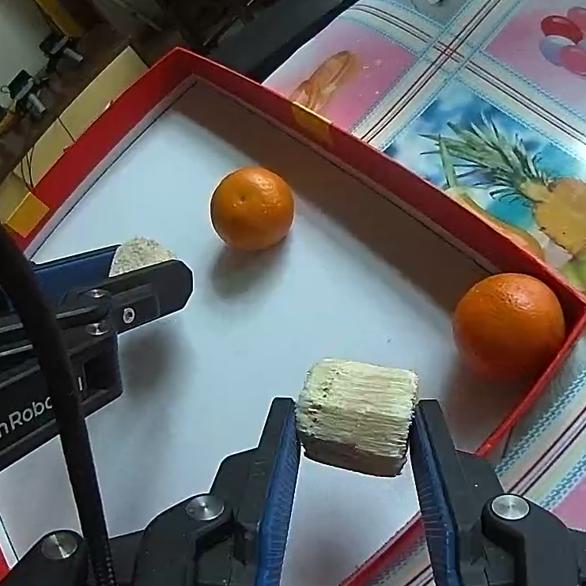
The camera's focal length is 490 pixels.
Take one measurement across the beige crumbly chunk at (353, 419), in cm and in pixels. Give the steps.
True size: about 2.7 cm
Edges: (344, 467), (365, 364)
Size in pixels = sqrt((365 - 344)^2 + (467 - 364)^2) = 105 px
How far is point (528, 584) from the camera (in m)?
0.06
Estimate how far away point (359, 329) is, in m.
0.18
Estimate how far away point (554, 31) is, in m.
0.20
